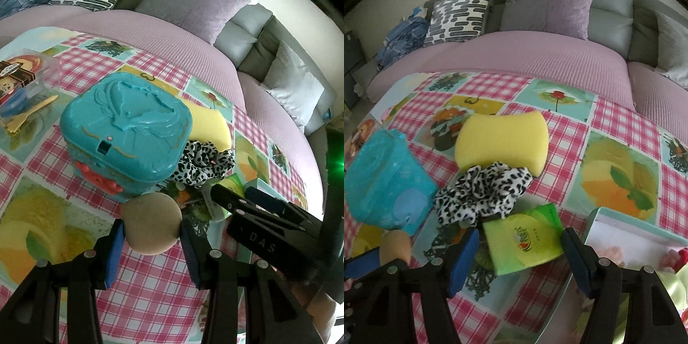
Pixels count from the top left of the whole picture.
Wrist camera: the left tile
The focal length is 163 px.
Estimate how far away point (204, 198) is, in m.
0.195
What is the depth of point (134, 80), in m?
0.105
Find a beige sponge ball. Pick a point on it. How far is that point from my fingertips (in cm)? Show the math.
Where the fingertips would meet: pixel (150, 224), depth ≈ 13.1 cm
Beige sponge ball: pixel (151, 223), depth ≈ 11.2 cm
Forward = object depth - fingertip depth = 11.2 - 13.1 = -1.9 cm
Right of the fingertips ≈ 0.1 cm
Down from the fingertips ≈ -0.5 cm
Distance = √(forward² + right² + down²) = √((-1.9)² + 0.1² + (-0.5)²) = 2.0 cm
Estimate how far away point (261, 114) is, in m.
0.416
